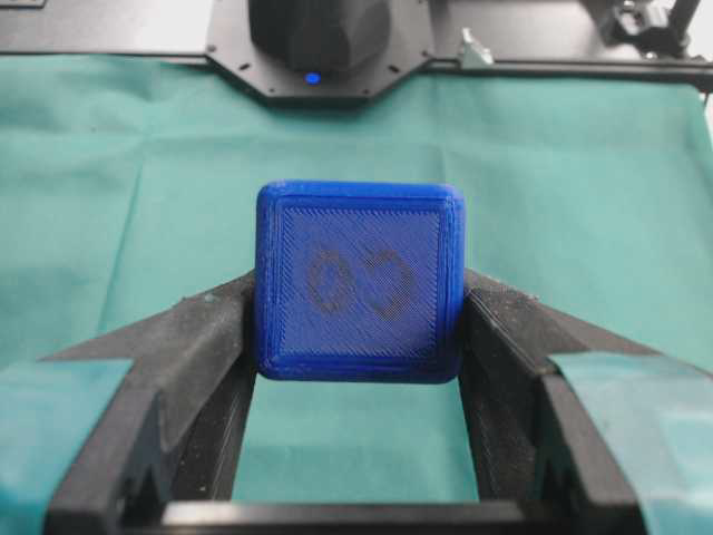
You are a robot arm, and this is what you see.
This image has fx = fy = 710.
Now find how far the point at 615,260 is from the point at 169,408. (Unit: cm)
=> 45.8 cm
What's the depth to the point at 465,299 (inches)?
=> 5.7 in
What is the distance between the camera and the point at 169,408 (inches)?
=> 4.1 in
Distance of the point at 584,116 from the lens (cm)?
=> 59.5 cm
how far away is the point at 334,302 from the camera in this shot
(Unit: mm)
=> 143 mm
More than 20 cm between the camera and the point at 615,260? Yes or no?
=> yes
